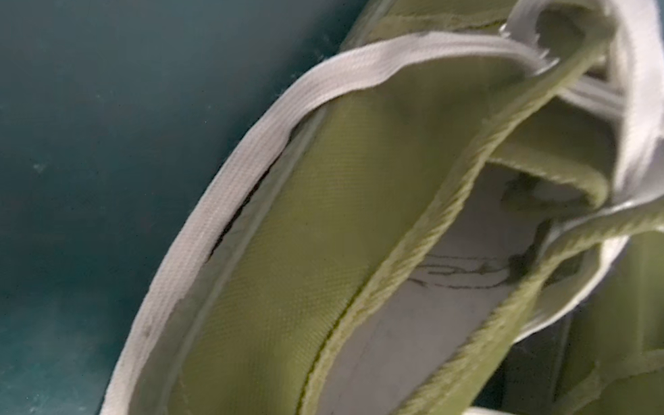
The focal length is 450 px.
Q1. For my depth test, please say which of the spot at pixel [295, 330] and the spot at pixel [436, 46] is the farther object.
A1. The spot at pixel [436, 46]

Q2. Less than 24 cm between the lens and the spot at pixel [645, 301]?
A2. Yes

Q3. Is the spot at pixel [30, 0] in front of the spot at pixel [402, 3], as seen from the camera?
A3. Yes

